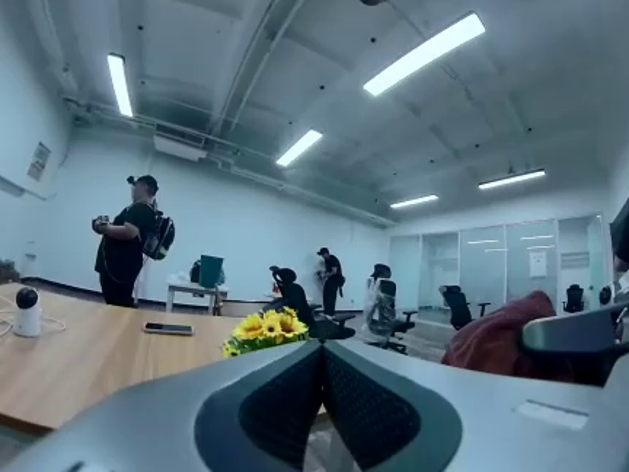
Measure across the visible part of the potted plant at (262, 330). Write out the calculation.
Actual size ≈ 15.6 cm
Edge pixels: (228, 338), (301, 321)
Apparent size = √((301 - 228)² + (338 - 321)²) = 75 px
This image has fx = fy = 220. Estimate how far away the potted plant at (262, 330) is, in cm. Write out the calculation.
Distance = focal length · actual size / apparent size = 220 · 15.6 / 75 = 45.8 cm
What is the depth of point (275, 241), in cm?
475.9
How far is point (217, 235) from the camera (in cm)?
412.6
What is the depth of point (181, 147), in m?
3.421
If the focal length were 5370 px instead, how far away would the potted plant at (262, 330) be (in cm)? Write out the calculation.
Distance = focal length · actual size / apparent size = 5370 · 15.6 / 75 = 1117.0 cm
